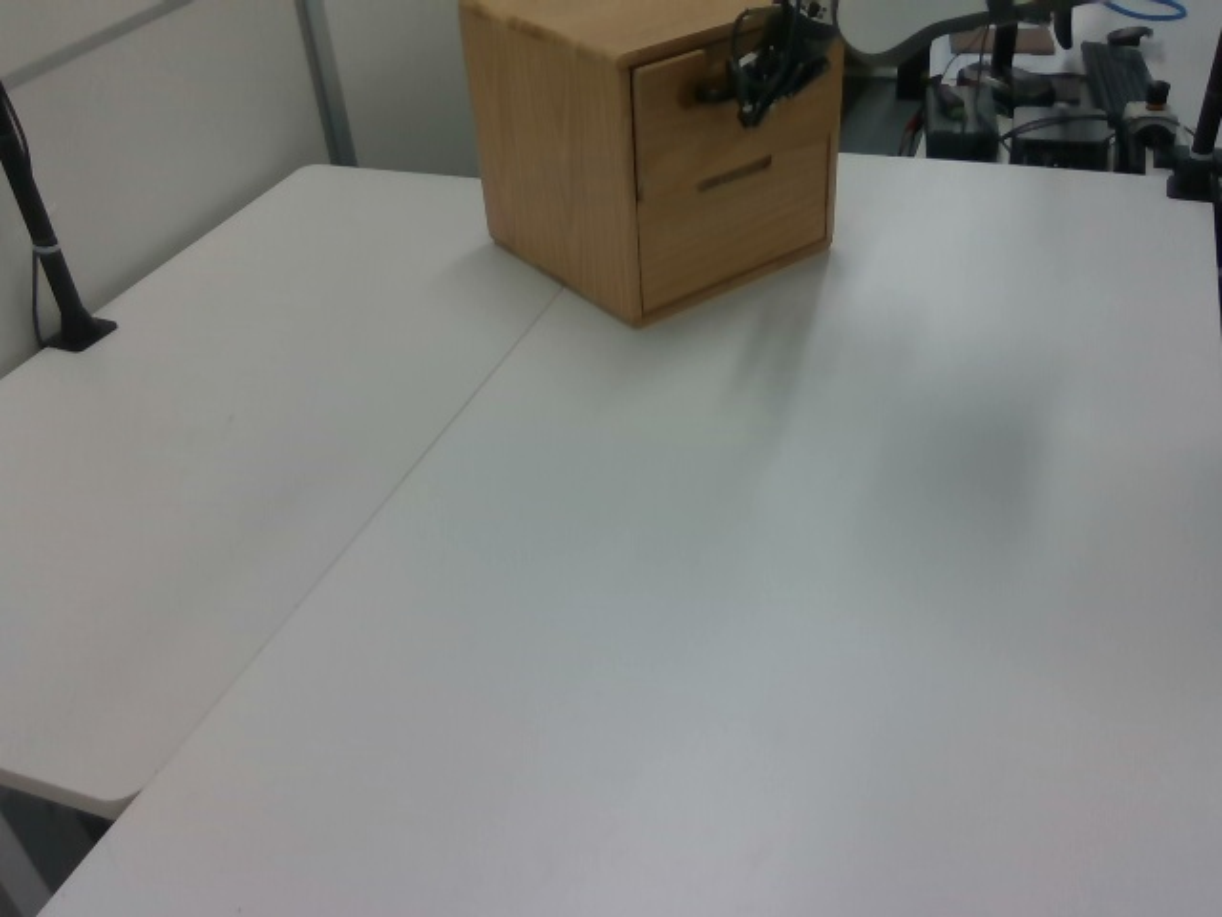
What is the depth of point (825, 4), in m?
1.15
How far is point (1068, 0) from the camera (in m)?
0.94
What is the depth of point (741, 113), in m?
1.33
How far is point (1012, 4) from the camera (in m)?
0.97
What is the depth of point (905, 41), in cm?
102.8
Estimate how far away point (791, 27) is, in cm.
119.4
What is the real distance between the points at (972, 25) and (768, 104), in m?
0.35
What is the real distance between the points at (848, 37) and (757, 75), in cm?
24.1
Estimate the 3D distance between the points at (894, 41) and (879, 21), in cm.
2.2
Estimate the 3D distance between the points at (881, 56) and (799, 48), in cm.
17.8
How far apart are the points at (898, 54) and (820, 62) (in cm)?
26.2
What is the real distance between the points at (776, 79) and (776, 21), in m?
0.07
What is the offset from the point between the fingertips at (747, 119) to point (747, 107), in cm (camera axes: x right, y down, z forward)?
-0.4, -0.3, -3.4
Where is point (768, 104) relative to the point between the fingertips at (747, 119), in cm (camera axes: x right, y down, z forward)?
2.0, -0.9, -2.9
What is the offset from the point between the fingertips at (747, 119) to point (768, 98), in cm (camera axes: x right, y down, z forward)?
2.0, -1.5, -3.2
